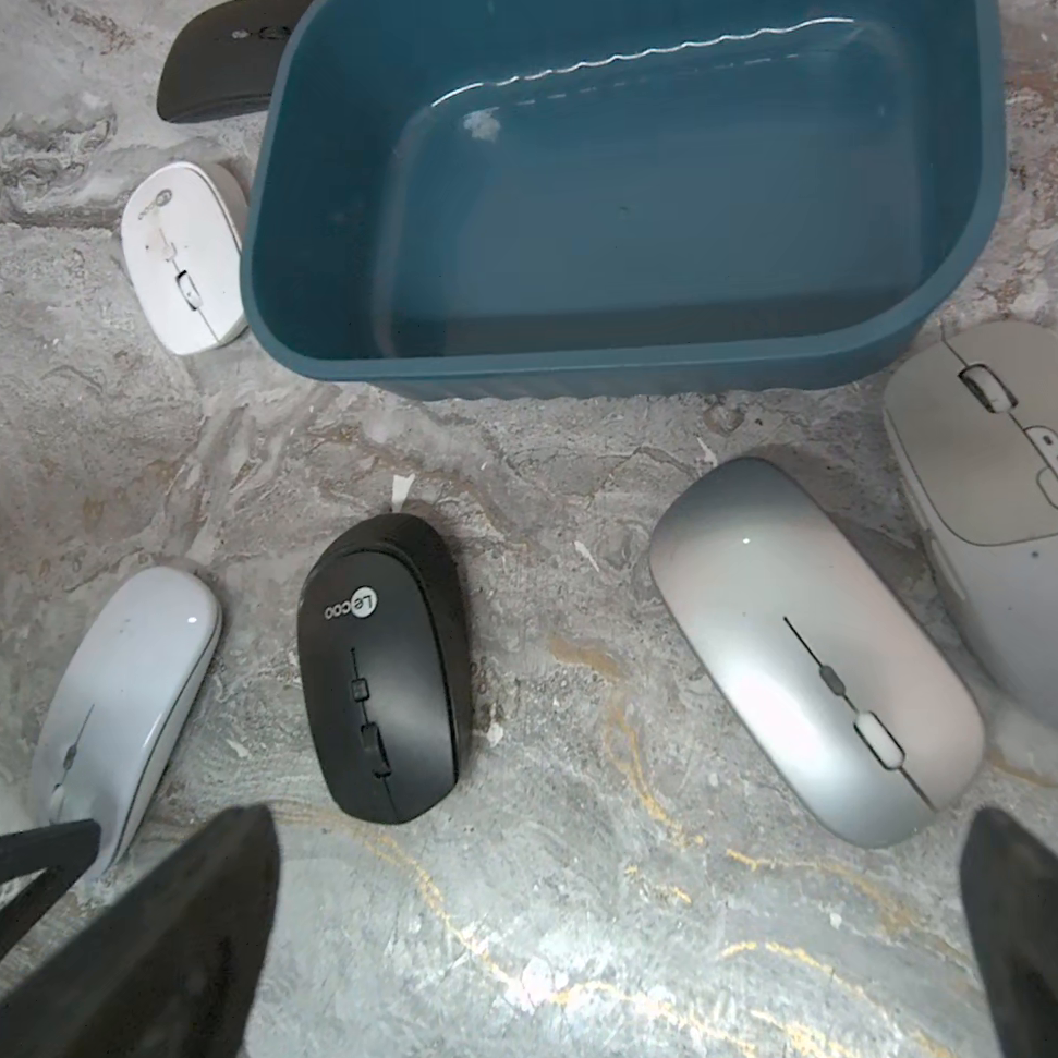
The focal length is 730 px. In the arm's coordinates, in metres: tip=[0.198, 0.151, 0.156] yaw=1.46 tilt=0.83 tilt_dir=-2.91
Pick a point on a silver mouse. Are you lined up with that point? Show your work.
Silver mouse: pixel (814, 658)
Spot straight below the gripper: (772, 753)
Offset right in the image ≈ 0.013 m
Offset up in the image ≈ 0.025 m
Image right, in the arm's axes = (cos(yaw), sin(yaw)) = (cos(1.46), sin(1.46)) = (0.111, 0.994)
Image up, in the arm's axes = (-sin(yaw), cos(yaw)) = (-0.994, 0.111)
Move = offset right × image right + offset up × image up = 0.013 × (0.111, 0.994) + 0.025 × (-0.994, 0.111) = (-0.023, 0.016) m
Goal = tip + move = (0.198, 0.151) + (-0.023, 0.016) = (0.175, 0.167) m
Length of the move = √((-0.023)² + 0.016²) = 0.028 m
Lined up (within 0.02 m)? 0.028 ≥ 0.02, so no
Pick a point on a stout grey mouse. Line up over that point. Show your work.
Stout grey mouse: pixel (1054, 522)
Spot straight below the gripper: (772, 753)
Offset right in the image ≈ 0.076 m
Offset up in the image ≈ 0.056 m
Image right, in the arm's axes = (cos(yaw), sin(yaw)) = (cos(1.46), sin(1.46)) = (0.111, 0.994)
Image up, in the arm's axes = (-sin(yaw), cos(yaw)) = (-0.994, 0.111)
Move = offset right × image right + offset up × image up = 0.076 × (0.111, 0.994) + 0.056 × (-0.994, 0.111) = (-0.047, 0.082) m
Goal = tip + move = (0.198, 0.151) + (-0.047, 0.082) = (0.151, 0.233) m
Length of the move = √((-0.047)² + 0.082²) = 0.095 m
Already lined up (within 0.02 m)? 0.095 ≥ 0.02, so no
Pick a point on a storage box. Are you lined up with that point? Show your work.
Storage box: pixel (585, 375)
Spot straight below the gripper: (772, 753)
Offset right in the image ≈ -0.048 m
Offset up in the image ≈ 0.102 m
Image right, in the arm's axes = (cos(yaw), sin(yaw)) = (cos(1.46), sin(1.46)) = (0.111, 0.994)
Image up, in the arm's axes = (-sin(yaw), cos(yaw)) = (-0.994, 0.111)
Move = offset right × image right + offset up × image up = -0.048 × (0.111, 0.994) + 0.102 × (-0.994, 0.111) = (-0.107, -0.036) m
Goal = tip + move = (0.198, 0.151) + (-0.107, -0.036) = (0.091, 0.115) m
Length of the move = √((-0.107)² + (-0.036)²) = 0.113 m
Lined up (within 0.02 m)? 0.113 ≥ 0.02, so no
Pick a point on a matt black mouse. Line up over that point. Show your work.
Matt black mouse: pixel (384, 669)
Spot straight below the gripper: (772, 753)
Offset right in the image ≈ -0.129 m
Offset up in the image ≈ 0.021 m
Image right, in the arm's axes = (cos(yaw), sin(yaw)) = (cos(1.46), sin(1.46)) = (0.111, 0.994)
Image up, in the arm's axes = (-sin(yaw), cos(yaw)) = (-0.994, 0.111)
Move = offset right × image right + offset up × image up = -0.129 × (0.111, 0.994) + 0.021 × (-0.994, 0.111) = (-0.035, -0.126) m
Goal = tip + move = (0.198, 0.151) + (-0.035, -0.126) = (0.163, 0.025) m
Length of the move = √((-0.035)² + (-0.126)²) = 0.131 m
Already lined up (within 0.02 m)? 0.131 ≥ 0.02, so no
